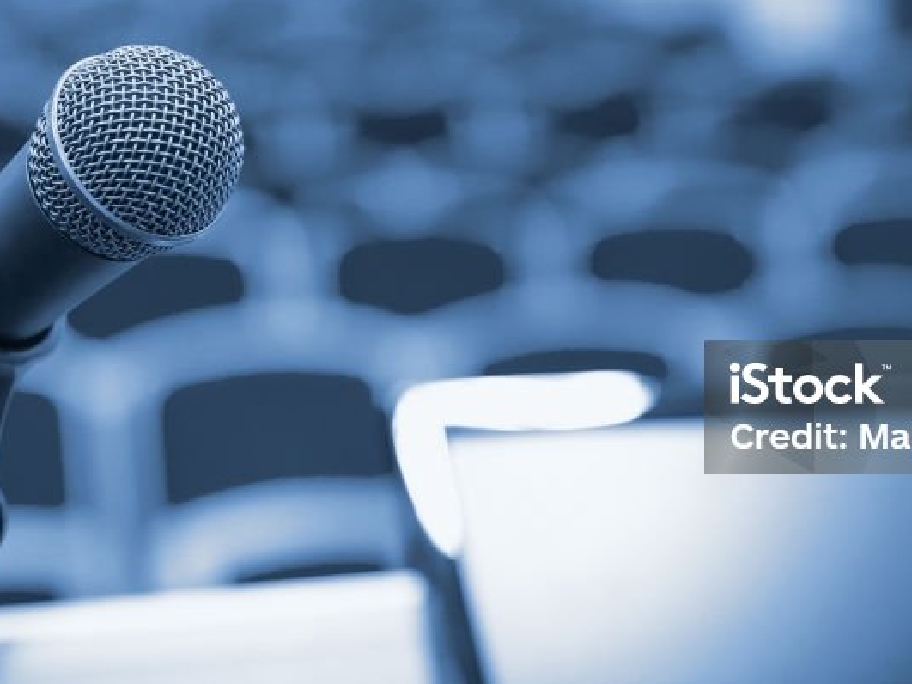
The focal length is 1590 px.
Confirm or deny: the microphone head is wider than 13 cm. True or false?
Answer: false
distance camera the microphone head
Answer: 36.9 cm
Please report the distance between the lens and the microphone.
Answer: 36.8 cm
